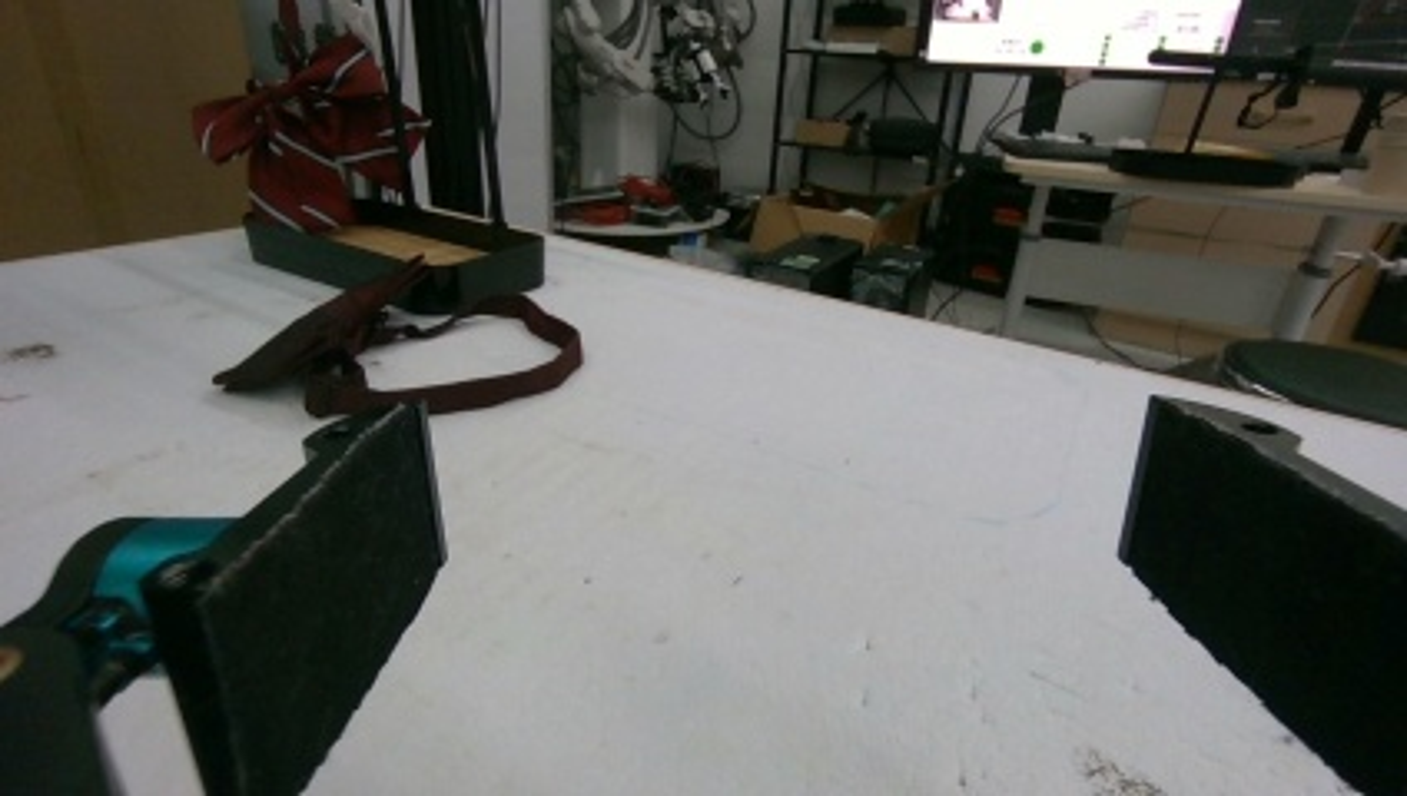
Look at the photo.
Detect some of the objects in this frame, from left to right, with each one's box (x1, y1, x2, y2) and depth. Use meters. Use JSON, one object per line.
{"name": "white desk", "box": [0, 232, 1407, 796], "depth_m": 0.238}
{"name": "cardboard box", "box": [0, 0, 249, 262], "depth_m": 1.521}
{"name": "black storage box", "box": [747, 235, 863, 298], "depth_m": 1.680}
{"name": "cardboard box", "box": [750, 186, 939, 252], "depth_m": 2.443}
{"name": "cardboard box", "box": [793, 119, 853, 149], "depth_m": 2.959}
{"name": "cardboard box", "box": [826, 27, 919, 56], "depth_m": 2.797}
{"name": "black storage box", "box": [850, 245, 936, 318], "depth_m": 1.730}
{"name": "white desk", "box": [999, 156, 1407, 338], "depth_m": 1.569}
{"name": "black stool", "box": [1215, 338, 1407, 428], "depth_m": 0.983}

